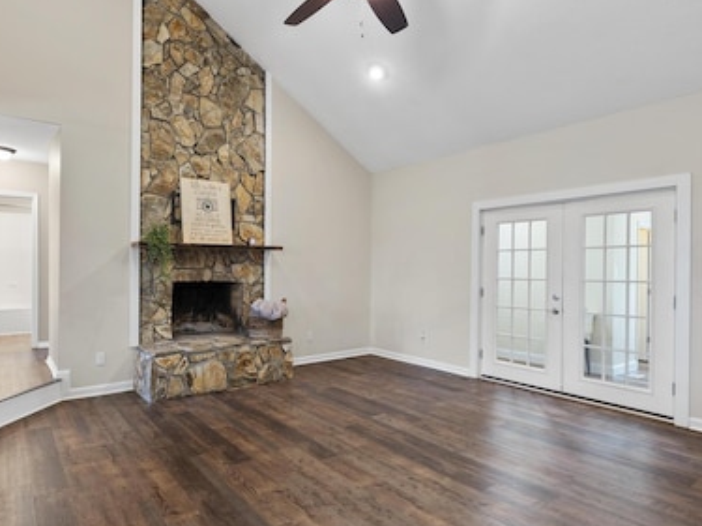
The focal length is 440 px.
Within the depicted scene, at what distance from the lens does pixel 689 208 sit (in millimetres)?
4102

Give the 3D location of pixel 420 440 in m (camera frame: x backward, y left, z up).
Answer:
(-3.42, -0.48, -1.34)

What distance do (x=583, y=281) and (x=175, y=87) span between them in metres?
4.71

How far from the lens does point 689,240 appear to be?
13.5 feet

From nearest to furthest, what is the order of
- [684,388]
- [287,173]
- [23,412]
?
[23,412]
[684,388]
[287,173]

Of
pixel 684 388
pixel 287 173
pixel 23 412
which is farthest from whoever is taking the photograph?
pixel 287 173

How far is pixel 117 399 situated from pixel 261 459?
1947mm

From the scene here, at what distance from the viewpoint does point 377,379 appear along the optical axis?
519cm

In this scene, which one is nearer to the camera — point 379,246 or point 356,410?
point 356,410

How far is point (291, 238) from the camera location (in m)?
5.74

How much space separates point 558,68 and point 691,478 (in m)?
3.29

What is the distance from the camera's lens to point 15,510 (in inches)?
81.4

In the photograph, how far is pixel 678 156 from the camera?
13.7 ft

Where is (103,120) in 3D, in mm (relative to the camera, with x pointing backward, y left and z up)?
(-4104, 2490, 1424)

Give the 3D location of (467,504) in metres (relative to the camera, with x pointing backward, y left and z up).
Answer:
(-2.54, -0.61, -1.34)

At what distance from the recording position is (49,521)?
2.01 m

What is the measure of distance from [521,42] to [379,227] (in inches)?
120

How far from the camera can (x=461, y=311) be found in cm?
561

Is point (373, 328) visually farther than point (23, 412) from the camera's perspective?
Yes

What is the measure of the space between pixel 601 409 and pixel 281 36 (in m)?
4.98

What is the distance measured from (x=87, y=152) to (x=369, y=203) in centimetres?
393

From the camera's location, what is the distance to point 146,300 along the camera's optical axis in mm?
4389

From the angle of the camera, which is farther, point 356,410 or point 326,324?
point 326,324
